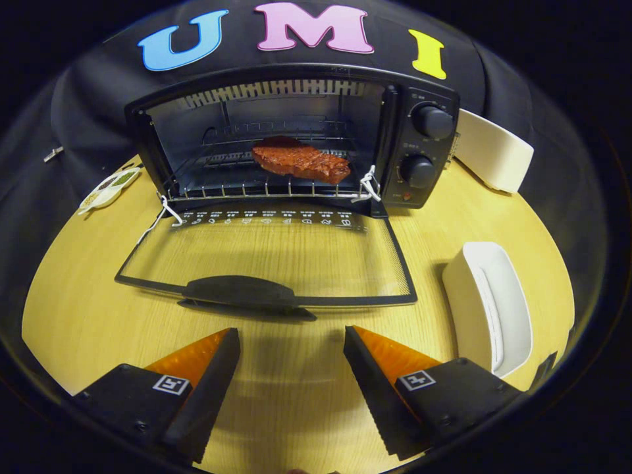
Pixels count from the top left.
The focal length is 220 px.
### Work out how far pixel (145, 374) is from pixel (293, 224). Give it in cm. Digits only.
21.6

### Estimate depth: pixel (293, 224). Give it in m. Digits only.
0.244

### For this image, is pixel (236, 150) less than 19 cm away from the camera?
no

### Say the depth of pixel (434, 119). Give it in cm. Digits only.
14.2

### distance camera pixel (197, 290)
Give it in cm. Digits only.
14.0

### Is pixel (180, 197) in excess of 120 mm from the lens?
yes

